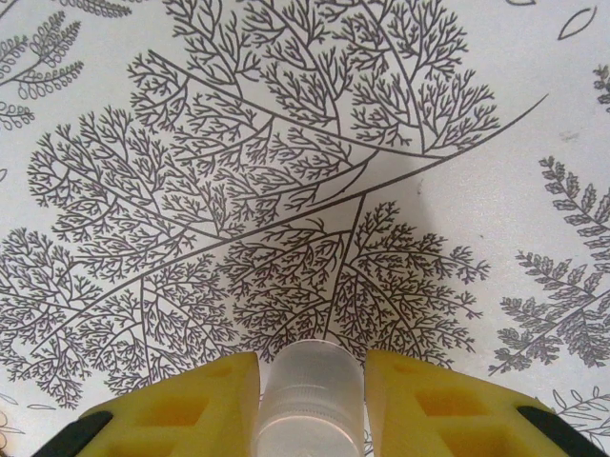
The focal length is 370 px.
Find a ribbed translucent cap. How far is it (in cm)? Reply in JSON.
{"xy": [310, 413], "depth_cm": 7.7}
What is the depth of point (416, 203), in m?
0.082
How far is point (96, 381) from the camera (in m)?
0.113
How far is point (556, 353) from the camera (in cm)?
9.0
